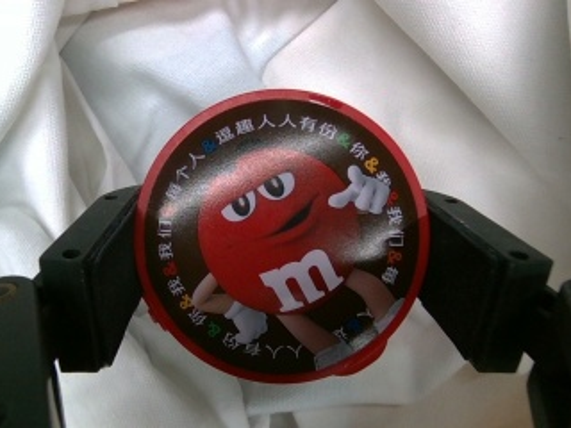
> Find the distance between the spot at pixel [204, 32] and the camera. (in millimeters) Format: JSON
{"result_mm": 162}
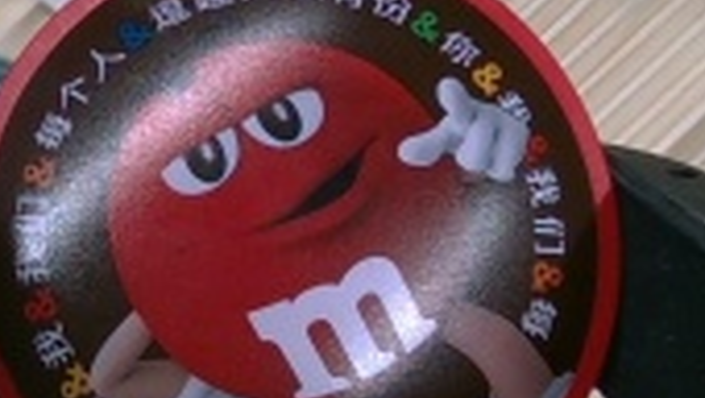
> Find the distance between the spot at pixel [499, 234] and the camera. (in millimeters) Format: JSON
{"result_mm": 93}
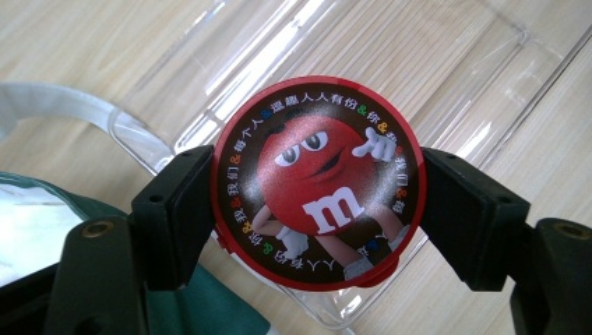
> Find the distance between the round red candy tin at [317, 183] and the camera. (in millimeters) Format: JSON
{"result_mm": 89}
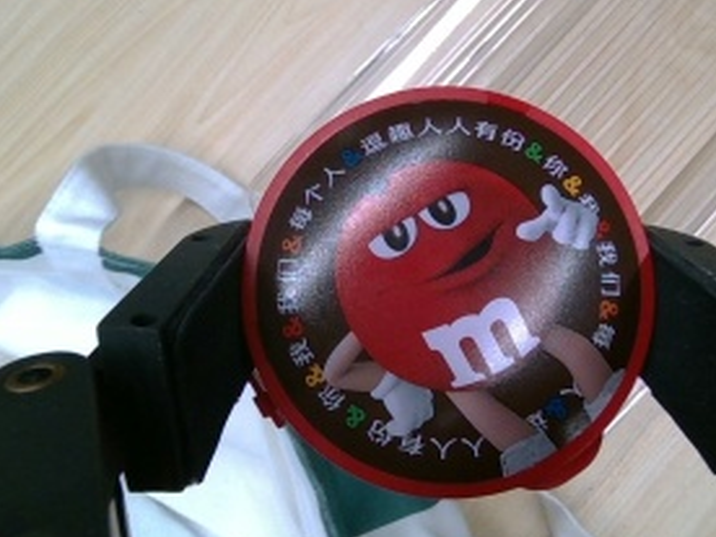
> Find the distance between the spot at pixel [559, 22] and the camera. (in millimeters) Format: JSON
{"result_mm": 287}
